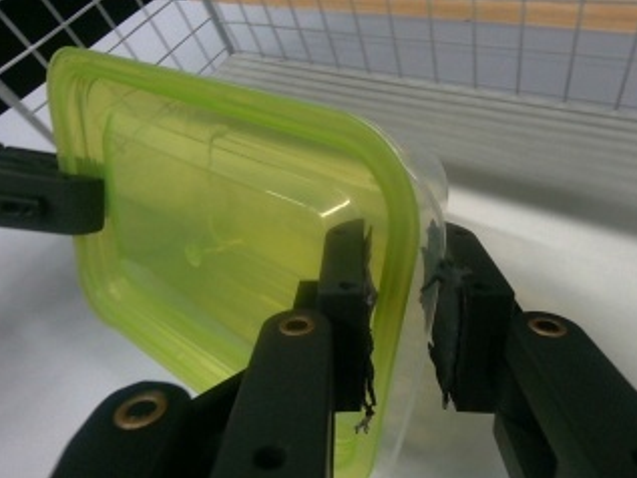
<question>depth check: the surface at [15, 404] vs the surface at [153, 41], which is farther</question>
<answer>The surface at [153, 41].</answer>
<question>For this image, is the surface at [17, 127] less than 0.21 m away from the camera? Answer yes or no.</question>
<answer>No.</answer>
<question>depth from camera for the surface at [322, 219]
Use m.</question>
<answer>0.137 m.</answer>
<question>Looking from the camera, how much further away is the surface at [51, 344] than the surface at [396, 320], in m?</question>
<answer>0.164 m.</answer>
